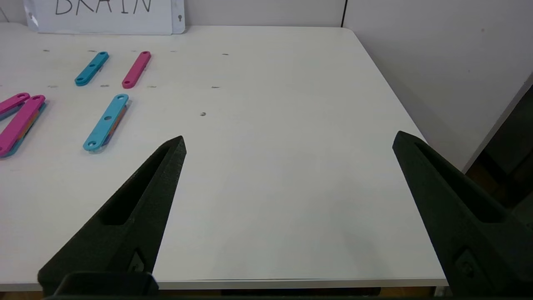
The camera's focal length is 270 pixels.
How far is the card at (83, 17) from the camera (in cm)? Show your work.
Actual span ≈ 30.0 cm
Opposite edges: (34, 17), (172, 17)
Span in the image = 172 - 34 = 138 px
Depth = focal length × actual span / span in the image = 270 × 30.0 / 138 = 58.7 cm
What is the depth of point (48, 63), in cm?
49.6
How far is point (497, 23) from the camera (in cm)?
39.4
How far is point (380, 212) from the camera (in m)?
0.27
